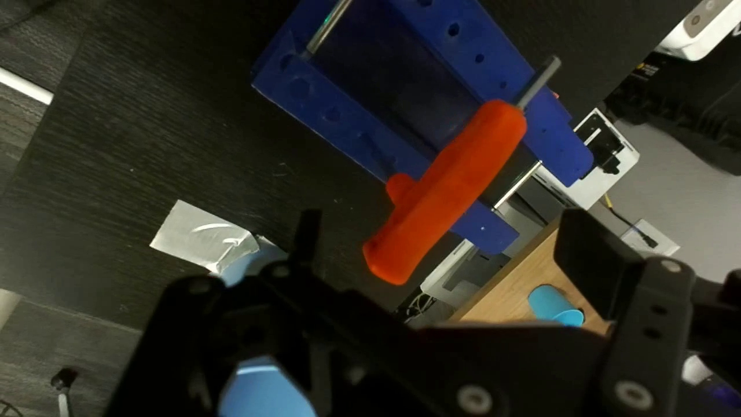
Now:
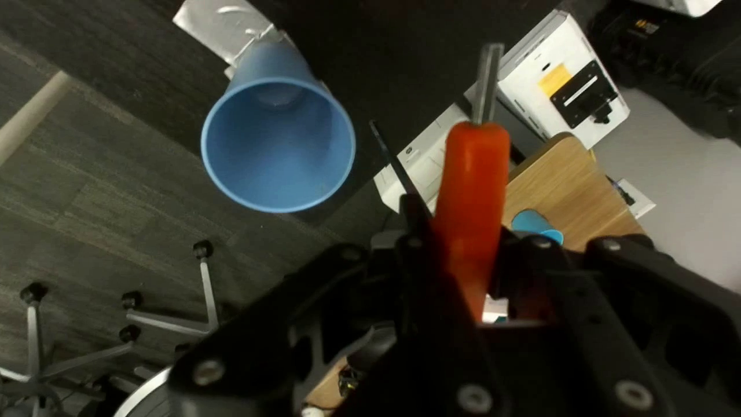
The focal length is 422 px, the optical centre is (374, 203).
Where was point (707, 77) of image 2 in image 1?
[715, 120]
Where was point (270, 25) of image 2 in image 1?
[246, 233]
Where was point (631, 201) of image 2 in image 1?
[653, 244]
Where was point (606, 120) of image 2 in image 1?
[616, 171]
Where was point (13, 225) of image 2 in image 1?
[40, 318]
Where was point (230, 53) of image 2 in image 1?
[210, 261]
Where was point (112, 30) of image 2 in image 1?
[92, 263]
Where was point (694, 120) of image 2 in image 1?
[709, 156]
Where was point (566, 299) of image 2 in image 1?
on the gripper
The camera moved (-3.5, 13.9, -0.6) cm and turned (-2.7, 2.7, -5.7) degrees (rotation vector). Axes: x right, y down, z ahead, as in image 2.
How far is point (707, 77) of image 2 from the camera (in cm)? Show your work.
Same point in image 1: (715, 120)
Lens distortion: small
Without the rotation = (715, 120) rotated by (2.7, -2.7, 5.7) degrees = (693, 135)
Disparity in y = 135 − 77 = 58 px
Pixels from centre = 135 − 203 = -68 px
Depth = (focal length × move down − pixels from centre × move ahead) / disparity = (422 × 13.9 − (-68) × (-0.6)) / 58 = (5865.8 − 40.8) / 58 = 5825 / 58 = 100.4 cm
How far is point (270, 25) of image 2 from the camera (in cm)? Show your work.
Same point in image 1: (246, 233)
Lens distortion: small
Without the rotation = (246, 233) rotated by (2.7, -2.7, 5.7) degrees = (223, 199)
Disparity in y = 199 − 25 = 174 px
Pixels from centre = 199 − 203 = -4 px
Depth = (focal length × move down − pixels from centre × move ahead) / disparity = (422 × 13.9 − (-4) × (-0.6)) / 174 = (5865.8 − 2.4) / 174 = 5863.4 / 174 = 33.7 cm
